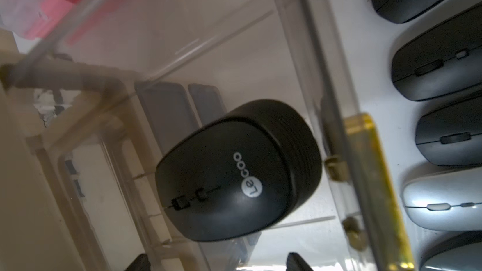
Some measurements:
**In the camera's view, would moving the gripper a little to the left bring it sideways nearer to the black mouse at (400, 1)?**
No

**Looking from the bottom of the picture upward, is the black mouse at (400, 1) seen earlier than the black mice at (441, 66)?**
No

